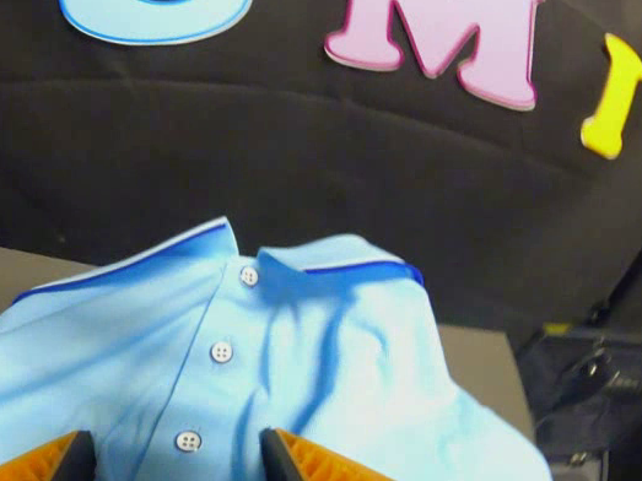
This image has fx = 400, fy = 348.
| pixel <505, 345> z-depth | 241 millimetres |
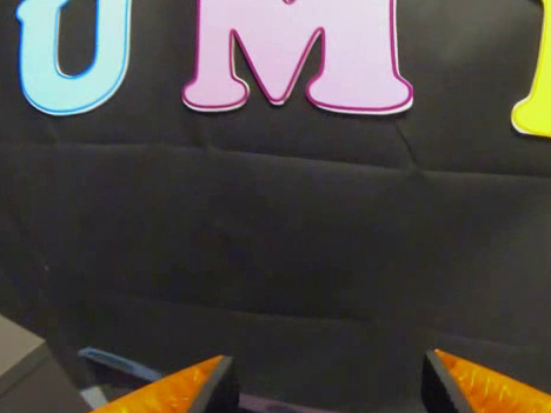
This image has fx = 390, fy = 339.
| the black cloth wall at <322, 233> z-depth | 603 millimetres |
